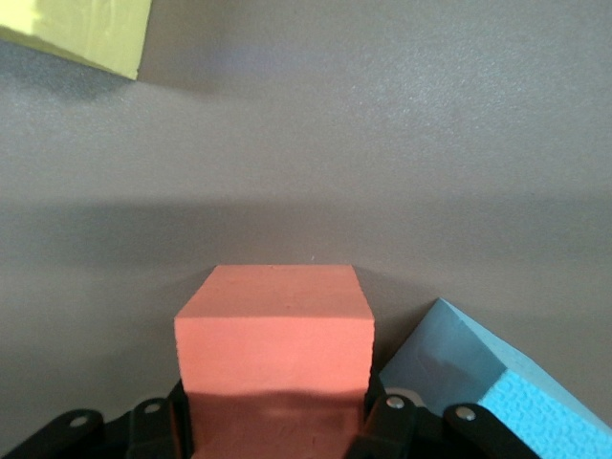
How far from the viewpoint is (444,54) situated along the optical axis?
0.152 metres

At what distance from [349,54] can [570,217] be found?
0.399ft

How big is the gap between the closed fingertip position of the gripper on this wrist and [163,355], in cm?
6.0

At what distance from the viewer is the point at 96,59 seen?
4.93 inches

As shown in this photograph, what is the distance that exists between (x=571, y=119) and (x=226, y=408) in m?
0.179

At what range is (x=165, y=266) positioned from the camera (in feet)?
0.553

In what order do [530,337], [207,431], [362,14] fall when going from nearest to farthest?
[207,431] < [362,14] < [530,337]

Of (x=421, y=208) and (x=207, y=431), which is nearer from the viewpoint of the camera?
(x=207, y=431)

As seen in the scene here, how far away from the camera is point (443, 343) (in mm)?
145

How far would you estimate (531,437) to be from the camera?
115 mm

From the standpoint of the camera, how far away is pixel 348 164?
16.0cm

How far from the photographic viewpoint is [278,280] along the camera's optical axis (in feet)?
0.483

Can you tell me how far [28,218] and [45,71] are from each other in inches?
2.53

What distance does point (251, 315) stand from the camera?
0.113m

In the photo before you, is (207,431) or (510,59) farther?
(510,59)

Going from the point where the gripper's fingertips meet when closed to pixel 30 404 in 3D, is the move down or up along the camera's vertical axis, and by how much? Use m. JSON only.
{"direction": "down", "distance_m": 0.026}

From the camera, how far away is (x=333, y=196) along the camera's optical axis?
0.163 metres

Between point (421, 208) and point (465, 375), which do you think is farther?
point (421, 208)

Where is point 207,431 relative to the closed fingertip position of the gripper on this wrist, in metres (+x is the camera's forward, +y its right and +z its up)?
(-0.044, -0.022, -0.006)

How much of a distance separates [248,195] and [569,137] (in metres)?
0.141

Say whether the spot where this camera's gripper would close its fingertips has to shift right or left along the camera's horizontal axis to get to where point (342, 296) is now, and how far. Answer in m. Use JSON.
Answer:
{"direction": "right", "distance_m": 0.023}

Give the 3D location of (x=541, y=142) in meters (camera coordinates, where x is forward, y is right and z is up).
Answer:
(0.159, 0.101, 0.039)

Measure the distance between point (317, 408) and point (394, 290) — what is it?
70 millimetres

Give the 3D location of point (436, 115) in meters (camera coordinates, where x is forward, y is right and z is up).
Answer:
(0.156, 0.054, 0.049)

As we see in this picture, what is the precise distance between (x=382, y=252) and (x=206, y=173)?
3.38 inches

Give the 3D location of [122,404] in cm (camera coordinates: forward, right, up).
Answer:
(18.1, -9.2, -8.6)

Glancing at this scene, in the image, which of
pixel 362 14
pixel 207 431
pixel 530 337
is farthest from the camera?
pixel 530 337
